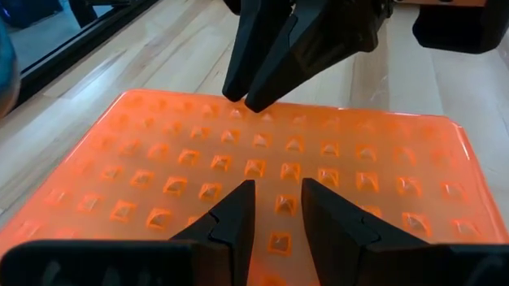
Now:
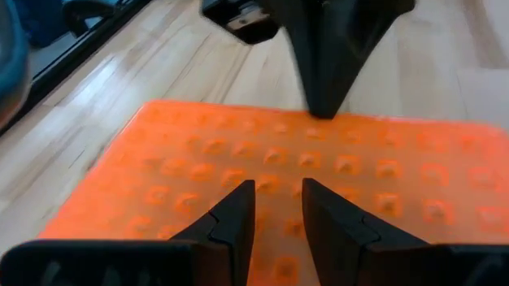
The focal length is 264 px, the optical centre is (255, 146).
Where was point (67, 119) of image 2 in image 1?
[74, 113]
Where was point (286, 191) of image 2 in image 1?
hidden
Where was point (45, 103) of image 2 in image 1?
[45, 93]
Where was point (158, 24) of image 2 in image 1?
[175, 21]
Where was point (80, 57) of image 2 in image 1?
[88, 45]
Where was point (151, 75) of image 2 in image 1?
[172, 74]
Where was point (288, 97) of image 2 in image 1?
hidden
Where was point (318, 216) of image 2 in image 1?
on the gripper
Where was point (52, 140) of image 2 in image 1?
[57, 136]
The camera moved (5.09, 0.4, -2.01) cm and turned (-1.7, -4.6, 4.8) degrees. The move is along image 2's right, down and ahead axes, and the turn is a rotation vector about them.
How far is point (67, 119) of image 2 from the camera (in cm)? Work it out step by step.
Same point in image 1: (74, 113)
Lens distortion: small
With the camera's turn undone = (74, 113) rotated by (1.7, 4.6, -4.8) degrees = (101, 121)
Shift in x = 101 − 67 = 34 px
Pixels from centre = 101 − 255 = -154 px
Depth = (focal length × move right − pixels from centre × move ahead) / shift = (264 × 5.09 − (-154) × (-2.01)) / 34 = (1343.76 − 309.54) / 34 = 1034.22 / 34 = 30.4 cm
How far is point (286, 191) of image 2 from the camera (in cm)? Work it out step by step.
Same point in image 1: hidden, so can't triangulate
Estimated depth ≈ 13.2 cm
